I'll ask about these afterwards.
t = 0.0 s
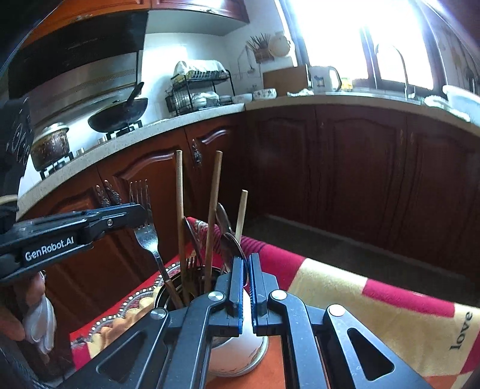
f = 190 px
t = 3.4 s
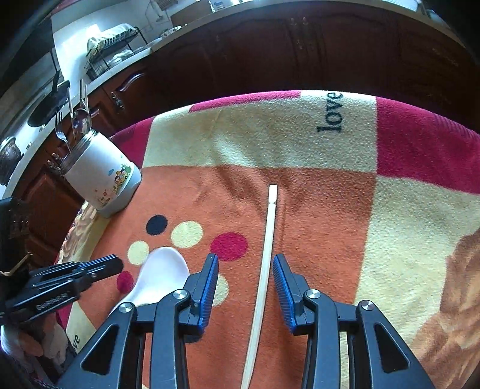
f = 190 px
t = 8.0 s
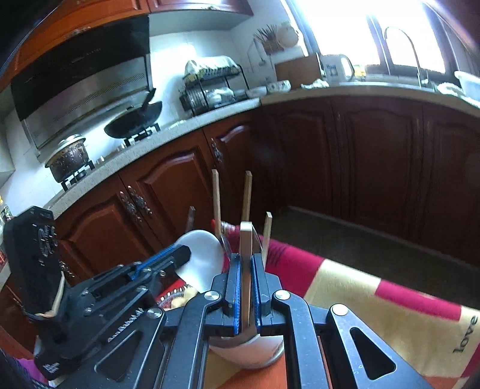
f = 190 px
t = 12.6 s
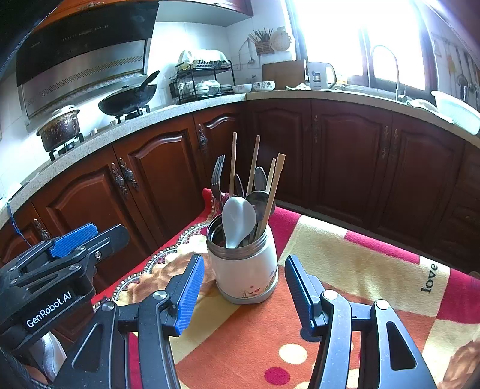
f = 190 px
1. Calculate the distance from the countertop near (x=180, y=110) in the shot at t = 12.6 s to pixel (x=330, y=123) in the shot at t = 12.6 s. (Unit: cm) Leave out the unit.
70.2
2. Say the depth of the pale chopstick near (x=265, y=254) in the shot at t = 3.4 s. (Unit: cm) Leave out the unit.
14.6
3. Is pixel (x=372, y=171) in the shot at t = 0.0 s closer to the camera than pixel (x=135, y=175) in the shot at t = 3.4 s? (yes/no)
no
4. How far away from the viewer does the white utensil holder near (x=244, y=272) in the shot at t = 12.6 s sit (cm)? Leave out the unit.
23.0
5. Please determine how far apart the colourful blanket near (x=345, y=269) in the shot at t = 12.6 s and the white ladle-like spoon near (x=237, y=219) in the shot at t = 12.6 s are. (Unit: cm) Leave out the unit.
20.6
